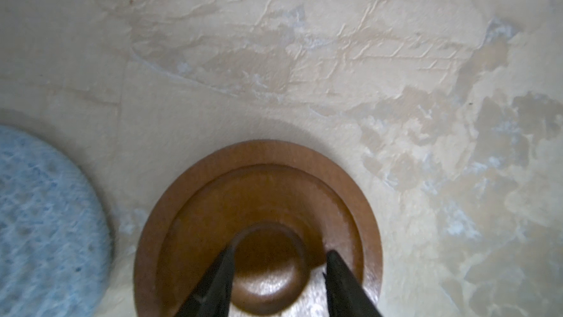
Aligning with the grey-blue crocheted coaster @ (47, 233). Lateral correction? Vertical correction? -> left: 0.094 meters, up: 0.017 meters
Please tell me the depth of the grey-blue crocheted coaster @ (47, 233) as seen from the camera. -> ~0.087 meters
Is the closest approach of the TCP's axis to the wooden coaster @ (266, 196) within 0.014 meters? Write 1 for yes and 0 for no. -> 0
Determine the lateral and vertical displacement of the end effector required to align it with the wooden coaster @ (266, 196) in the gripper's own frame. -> left: 0.005 meters, up: 0.025 meters
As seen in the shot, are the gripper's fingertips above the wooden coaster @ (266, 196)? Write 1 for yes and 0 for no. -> 0
